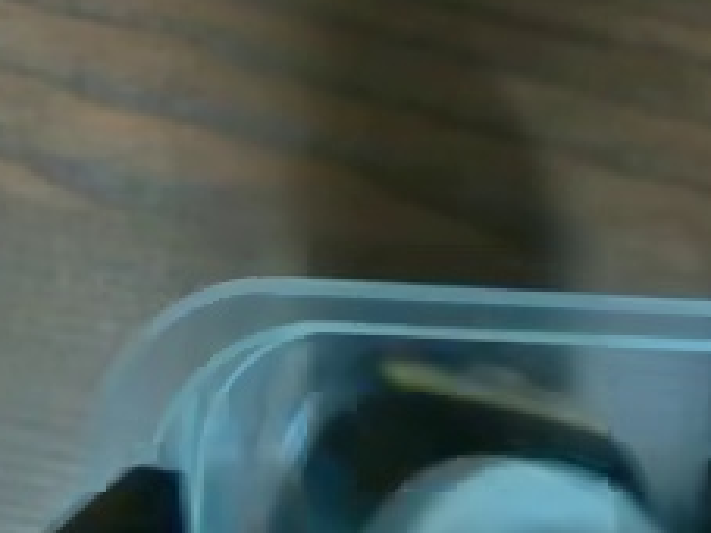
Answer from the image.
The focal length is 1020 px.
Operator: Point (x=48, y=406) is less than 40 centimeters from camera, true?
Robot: yes
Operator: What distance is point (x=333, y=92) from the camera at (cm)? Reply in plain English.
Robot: It's about 21.4 centimeters away.
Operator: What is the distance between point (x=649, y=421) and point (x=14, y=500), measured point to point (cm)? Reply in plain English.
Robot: About 13.1 centimeters.
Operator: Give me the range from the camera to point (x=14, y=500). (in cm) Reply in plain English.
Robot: About 21.3 centimeters from the camera.
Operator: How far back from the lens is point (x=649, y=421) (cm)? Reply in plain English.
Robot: About 21.6 centimeters from the camera.
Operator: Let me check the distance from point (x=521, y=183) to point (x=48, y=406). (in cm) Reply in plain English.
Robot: It comes to 10.7 centimeters.
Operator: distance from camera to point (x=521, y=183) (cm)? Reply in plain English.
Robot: The camera is 21.5 centimeters from point (x=521, y=183).
